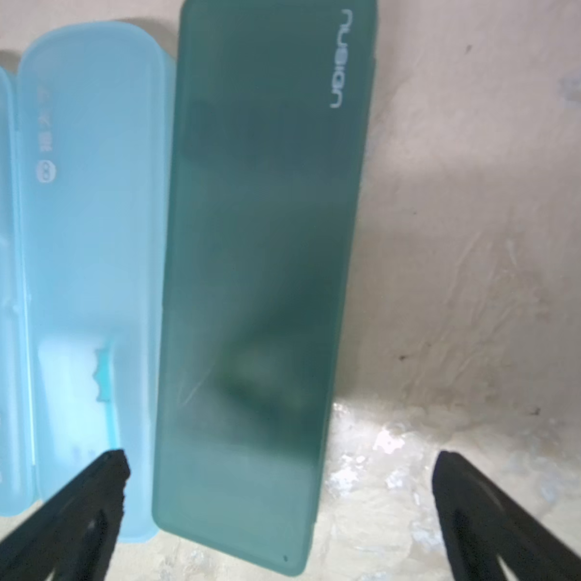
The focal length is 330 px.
Q: What forward advance puts the fingertips level with the outer teal case seen at (38, 154)?
A: 9.2cm
Q: Starting from the current fingertip position, how should the arm move in the gripper frame to reach the green case seen at (277, 63)?
A: 0.2cm to the left, 10.3cm up, 7.3cm forward
Q: Left/right offset of the outer teal case seen at (38, 154) with respect to the end effector?
A: 11.0cm to the left
